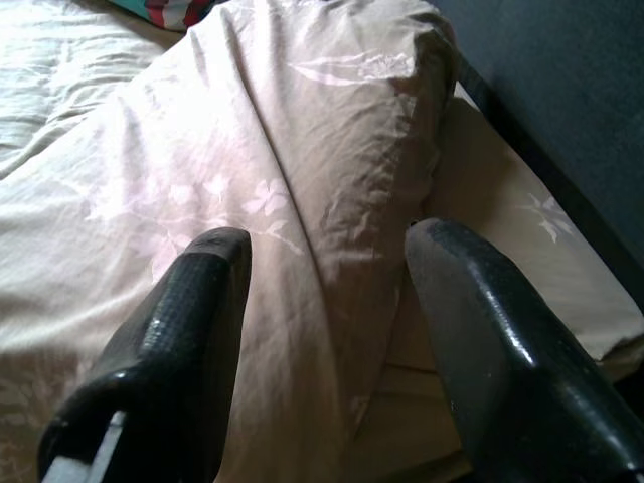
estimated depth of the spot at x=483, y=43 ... 598 millimeters
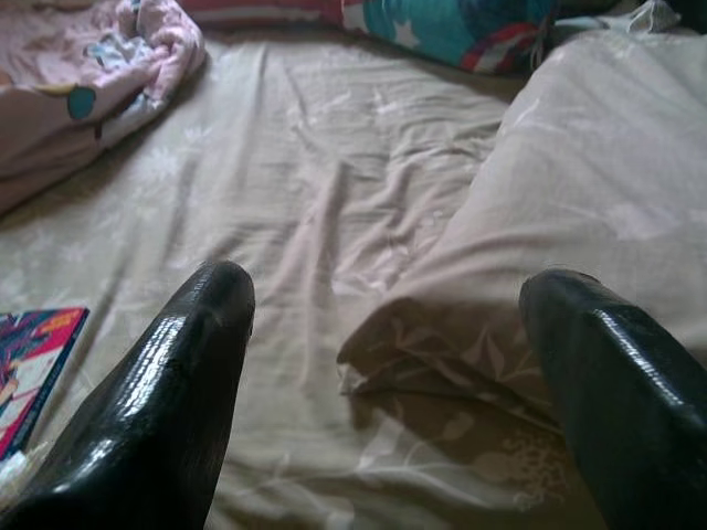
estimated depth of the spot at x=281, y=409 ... 404 millimeters
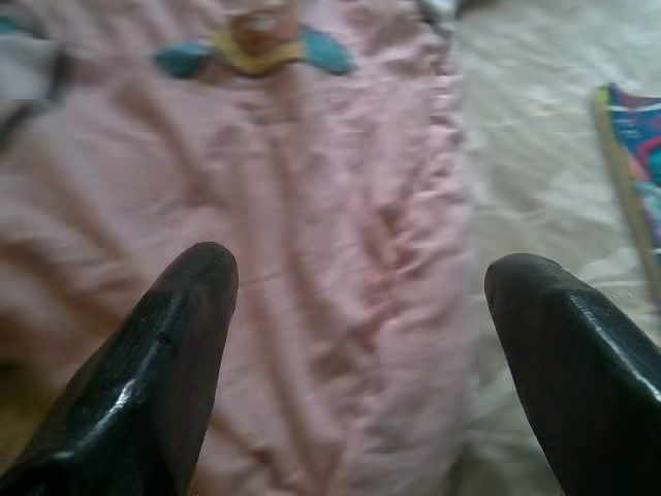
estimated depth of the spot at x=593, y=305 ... 68 millimeters
